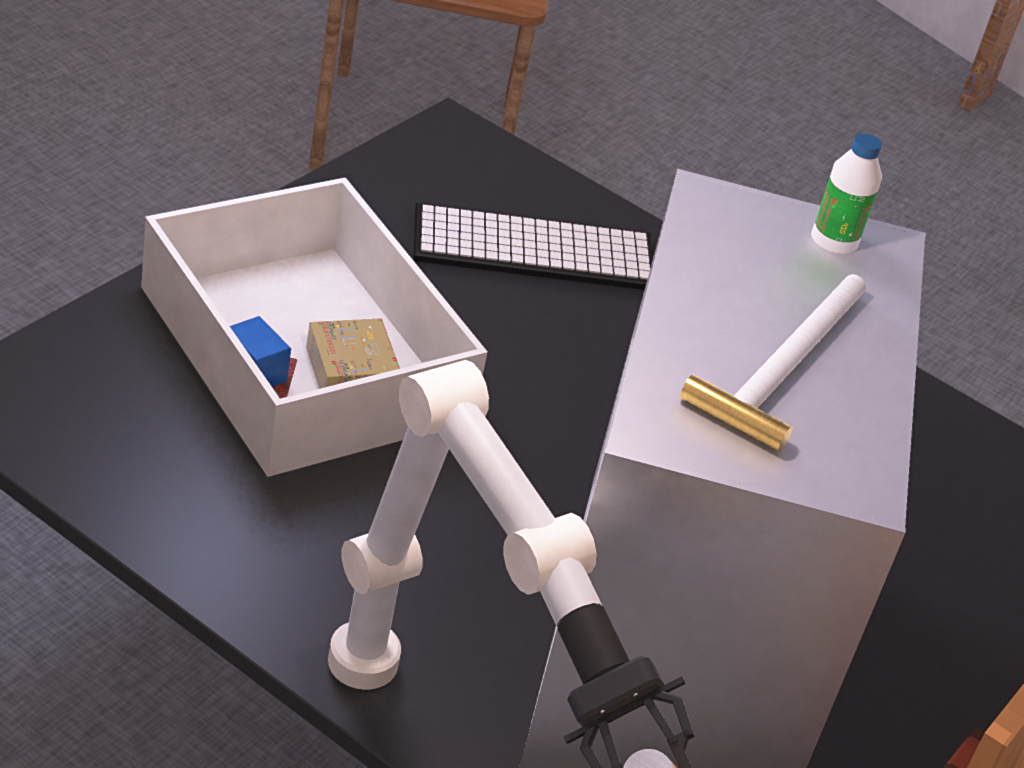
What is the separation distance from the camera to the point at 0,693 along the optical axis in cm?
295.0

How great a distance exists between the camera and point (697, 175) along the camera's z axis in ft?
7.321

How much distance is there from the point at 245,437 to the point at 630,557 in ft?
2.416

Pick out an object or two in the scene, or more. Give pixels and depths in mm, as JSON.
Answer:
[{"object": "bottle", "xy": [849, 196], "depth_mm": 2115}, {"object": "keyboard", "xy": [532, 246], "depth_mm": 2895}]

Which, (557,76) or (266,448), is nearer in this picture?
(266,448)

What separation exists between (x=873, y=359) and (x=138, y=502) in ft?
3.007

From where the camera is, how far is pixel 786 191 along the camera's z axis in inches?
171.46

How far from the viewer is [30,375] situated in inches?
99.48

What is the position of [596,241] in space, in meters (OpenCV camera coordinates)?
(0.126, -0.212, 2.934)

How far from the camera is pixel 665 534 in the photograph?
1.894 meters

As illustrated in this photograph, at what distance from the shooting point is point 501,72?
4.531 metres

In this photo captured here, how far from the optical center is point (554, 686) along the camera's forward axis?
205.7cm

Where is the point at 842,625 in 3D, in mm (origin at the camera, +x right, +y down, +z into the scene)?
(322, 236, 1921)

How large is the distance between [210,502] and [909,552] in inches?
35.41

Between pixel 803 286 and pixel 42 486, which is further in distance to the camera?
pixel 42 486

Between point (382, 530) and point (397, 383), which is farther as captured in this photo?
point (397, 383)

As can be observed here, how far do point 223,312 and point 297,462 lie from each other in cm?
31.3

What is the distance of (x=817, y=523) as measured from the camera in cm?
184.7
